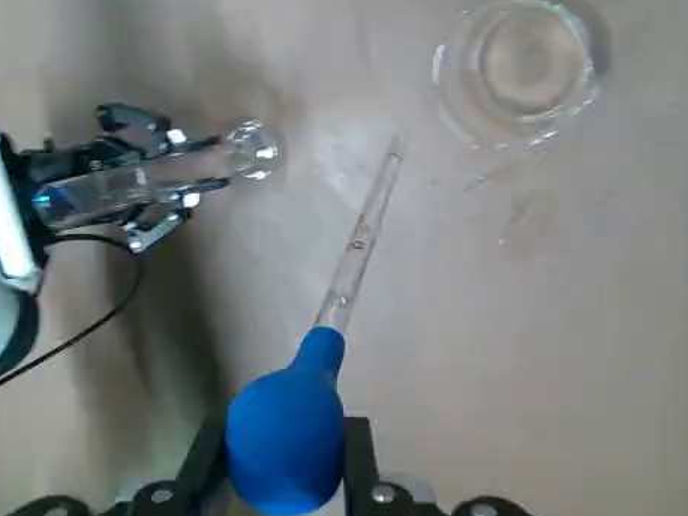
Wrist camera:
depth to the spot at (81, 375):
82.3 cm
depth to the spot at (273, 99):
54.9 cm
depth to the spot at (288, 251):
60.4 cm
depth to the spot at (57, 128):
67.5 cm
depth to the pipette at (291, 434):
13.4 cm
